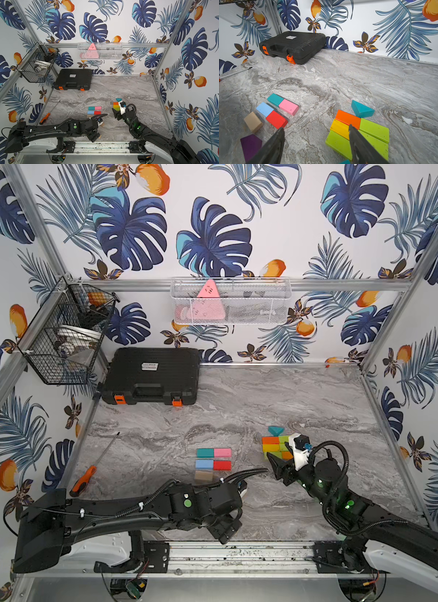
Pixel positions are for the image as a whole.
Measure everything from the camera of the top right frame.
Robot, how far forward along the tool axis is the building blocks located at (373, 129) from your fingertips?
Approx. 8.4 cm.
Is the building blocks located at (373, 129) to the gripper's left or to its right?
Right.
